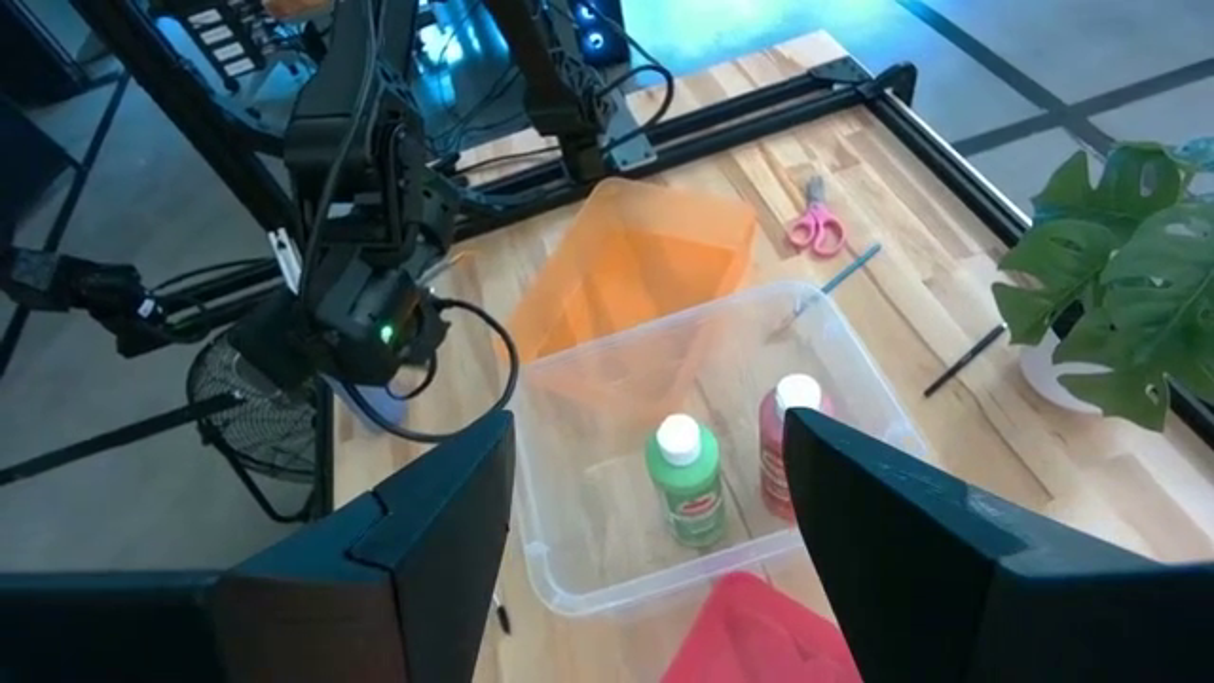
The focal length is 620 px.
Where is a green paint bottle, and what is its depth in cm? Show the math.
Position in the image: (680, 448)
Edge pixels: (657, 484), (719, 477)
Size in the image = √((719 - 657)² + (484 - 477)²) = 62 px
Real size ≈ 4.2 cm
Distance from the camera = focal length · real size / size in the image = 620 · 4.2 / 62 = 42.0 cm
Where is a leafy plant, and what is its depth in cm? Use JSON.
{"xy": [1114, 253], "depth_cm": 36.9}
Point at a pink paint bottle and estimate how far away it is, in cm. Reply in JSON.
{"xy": [799, 389], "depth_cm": 39.6}
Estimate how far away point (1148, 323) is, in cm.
35.6
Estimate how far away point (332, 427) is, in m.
0.66
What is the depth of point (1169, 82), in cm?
190.6
